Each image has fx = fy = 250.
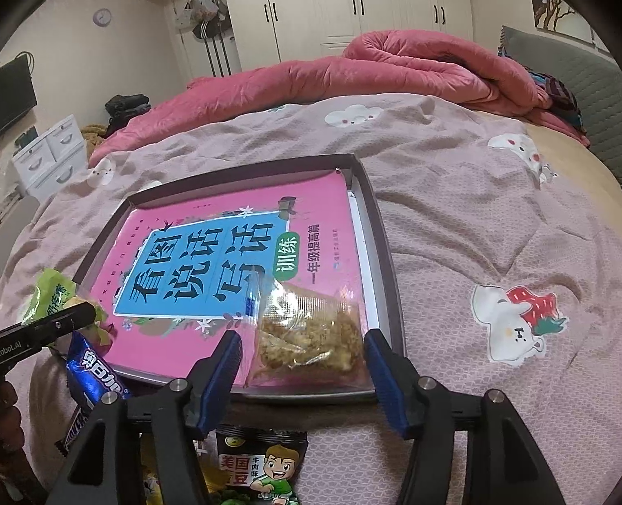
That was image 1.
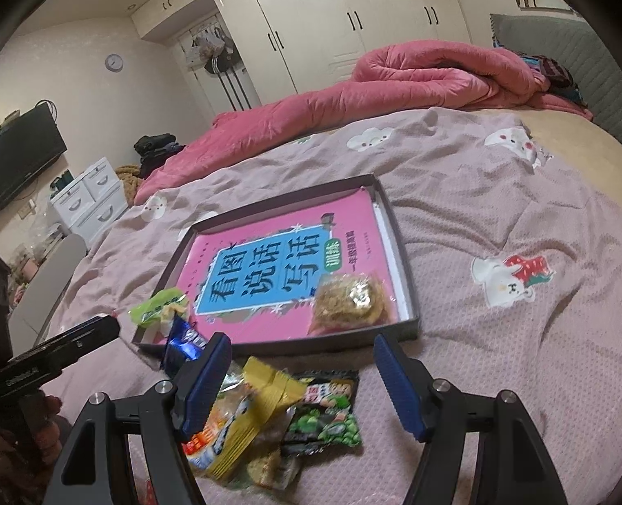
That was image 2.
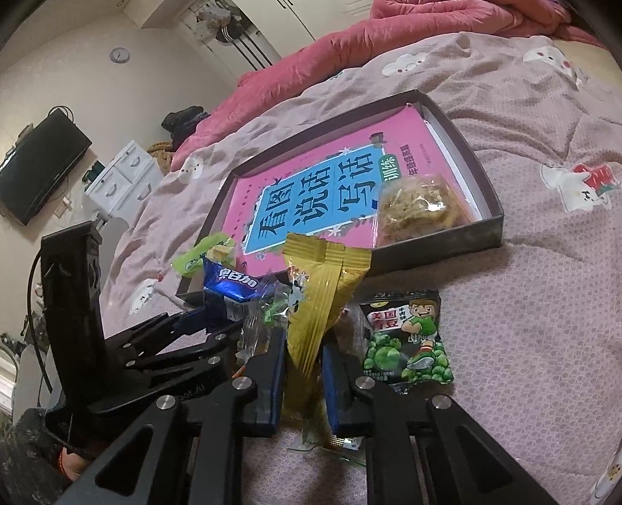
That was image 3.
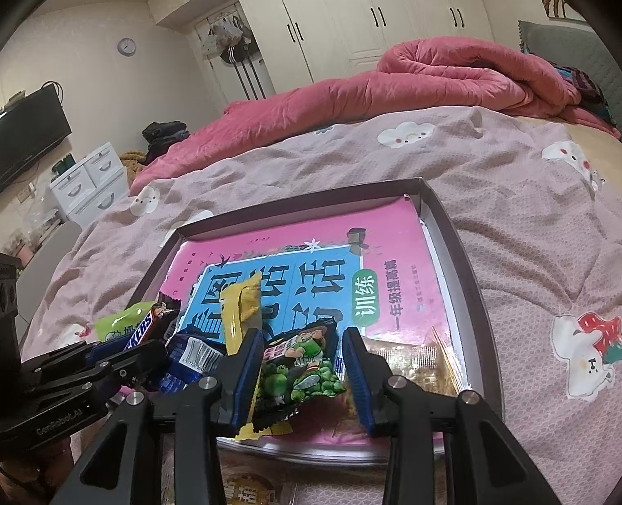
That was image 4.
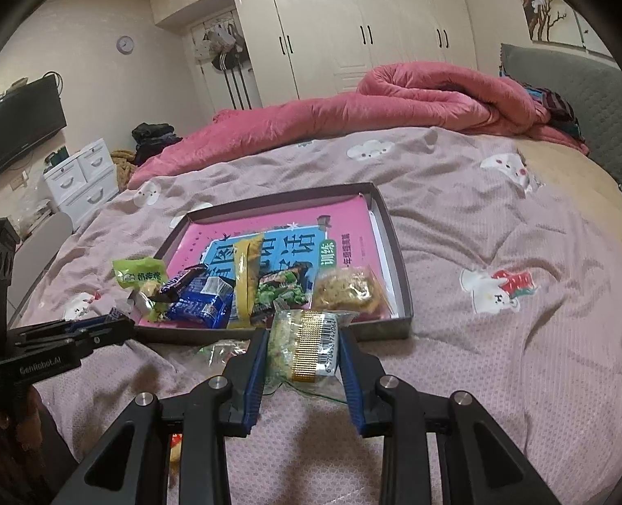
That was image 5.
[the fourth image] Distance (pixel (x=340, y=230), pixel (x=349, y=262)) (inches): 1.8
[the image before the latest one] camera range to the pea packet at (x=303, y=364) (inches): 4.6
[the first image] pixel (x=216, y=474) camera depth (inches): 3.0
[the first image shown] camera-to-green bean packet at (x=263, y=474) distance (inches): 3.2
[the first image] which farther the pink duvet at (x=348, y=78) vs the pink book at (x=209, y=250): pink duvet
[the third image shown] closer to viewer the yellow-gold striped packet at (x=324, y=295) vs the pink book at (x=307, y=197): yellow-gold striped packet
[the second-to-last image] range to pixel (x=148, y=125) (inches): 68.4
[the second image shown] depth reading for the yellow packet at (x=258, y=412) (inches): 4.8
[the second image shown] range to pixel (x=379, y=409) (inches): 5.7
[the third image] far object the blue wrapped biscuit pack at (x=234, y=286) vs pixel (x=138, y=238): pixel (x=138, y=238)
